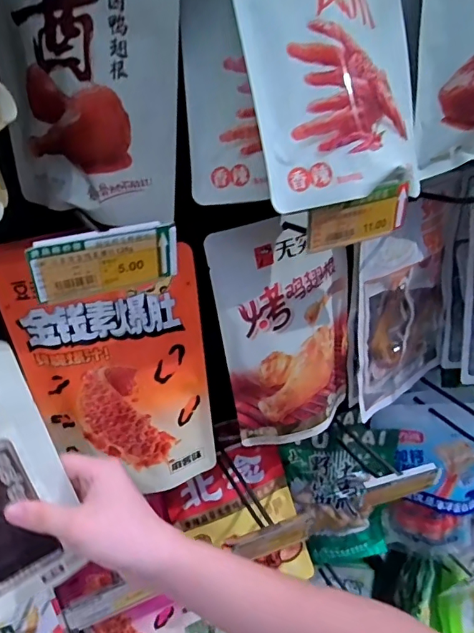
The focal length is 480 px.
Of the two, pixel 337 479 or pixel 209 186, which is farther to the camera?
pixel 337 479

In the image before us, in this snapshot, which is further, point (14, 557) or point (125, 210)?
point (125, 210)

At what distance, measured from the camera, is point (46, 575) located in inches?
14.06

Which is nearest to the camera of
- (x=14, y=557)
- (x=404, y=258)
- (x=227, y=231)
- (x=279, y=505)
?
(x=14, y=557)

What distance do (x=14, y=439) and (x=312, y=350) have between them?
302 millimetres

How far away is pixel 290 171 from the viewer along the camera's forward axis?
13.21 inches

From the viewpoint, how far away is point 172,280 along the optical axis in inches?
16.77

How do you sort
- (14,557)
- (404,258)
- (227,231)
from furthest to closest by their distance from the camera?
(404,258) > (227,231) > (14,557)

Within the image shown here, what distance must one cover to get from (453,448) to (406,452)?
62mm

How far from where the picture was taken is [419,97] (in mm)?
433

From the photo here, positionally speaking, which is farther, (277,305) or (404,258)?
(404,258)

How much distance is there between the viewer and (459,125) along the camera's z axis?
44.8 cm

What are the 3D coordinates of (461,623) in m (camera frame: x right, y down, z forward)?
(0.389, 0.532, 0.812)

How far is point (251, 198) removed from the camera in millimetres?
384

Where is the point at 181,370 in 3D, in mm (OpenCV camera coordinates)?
(-53, 52, 458)

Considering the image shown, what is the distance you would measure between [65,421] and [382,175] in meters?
0.354

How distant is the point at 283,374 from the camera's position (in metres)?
0.504

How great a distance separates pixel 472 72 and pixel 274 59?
21.2 cm

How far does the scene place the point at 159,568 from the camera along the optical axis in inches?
12.93

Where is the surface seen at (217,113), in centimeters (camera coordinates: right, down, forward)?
(-1.5, -15.2, 38.0)

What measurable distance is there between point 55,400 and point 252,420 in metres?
0.207

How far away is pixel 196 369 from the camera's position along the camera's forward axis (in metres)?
0.463

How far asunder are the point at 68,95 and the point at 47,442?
267 millimetres
